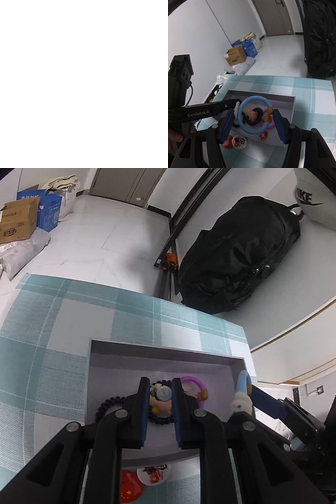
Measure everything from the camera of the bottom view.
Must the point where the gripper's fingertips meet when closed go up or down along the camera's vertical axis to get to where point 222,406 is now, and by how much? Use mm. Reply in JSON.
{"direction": "down", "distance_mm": 57}

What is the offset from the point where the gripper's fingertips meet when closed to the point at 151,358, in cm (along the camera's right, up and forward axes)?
(-0.9, 2.0, 2.5)

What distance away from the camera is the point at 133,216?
1368 mm

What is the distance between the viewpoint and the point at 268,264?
0.31 m

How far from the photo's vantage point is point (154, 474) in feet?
0.40

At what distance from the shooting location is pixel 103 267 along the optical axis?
2.640 ft

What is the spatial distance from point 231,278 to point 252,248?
10.2 cm

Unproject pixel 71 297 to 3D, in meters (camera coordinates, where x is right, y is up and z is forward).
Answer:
(-0.128, 0.053, 0.181)

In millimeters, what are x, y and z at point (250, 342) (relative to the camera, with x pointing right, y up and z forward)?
(239, -17, 414)

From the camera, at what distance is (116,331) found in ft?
0.64

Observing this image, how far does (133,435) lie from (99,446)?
1.8 cm

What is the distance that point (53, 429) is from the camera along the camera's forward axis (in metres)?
0.10

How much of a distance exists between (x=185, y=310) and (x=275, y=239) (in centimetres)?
27.8

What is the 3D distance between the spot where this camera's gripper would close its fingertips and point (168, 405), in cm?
4.4

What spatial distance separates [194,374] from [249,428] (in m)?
0.15

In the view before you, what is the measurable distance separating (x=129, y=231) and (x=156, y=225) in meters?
0.50

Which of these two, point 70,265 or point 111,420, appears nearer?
point 111,420

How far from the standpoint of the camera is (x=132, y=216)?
4.454 ft

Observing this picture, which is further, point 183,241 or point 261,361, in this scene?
point 183,241

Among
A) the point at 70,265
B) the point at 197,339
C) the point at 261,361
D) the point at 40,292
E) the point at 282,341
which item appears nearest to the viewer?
the point at 40,292

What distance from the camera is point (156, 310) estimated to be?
0.24 m

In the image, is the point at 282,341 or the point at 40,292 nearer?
the point at 40,292

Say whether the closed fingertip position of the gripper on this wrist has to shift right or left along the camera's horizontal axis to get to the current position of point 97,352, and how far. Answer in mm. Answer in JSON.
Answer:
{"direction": "left", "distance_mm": 54}

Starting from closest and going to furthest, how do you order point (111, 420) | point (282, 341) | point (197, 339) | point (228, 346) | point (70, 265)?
point (111, 420) < point (197, 339) < point (228, 346) < point (282, 341) < point (70, 265)

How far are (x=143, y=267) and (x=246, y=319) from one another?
0.76 metres

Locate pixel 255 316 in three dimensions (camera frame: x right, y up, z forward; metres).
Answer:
(0.258, 0.061, 0.418)

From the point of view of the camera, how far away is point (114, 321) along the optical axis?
19.9 cm
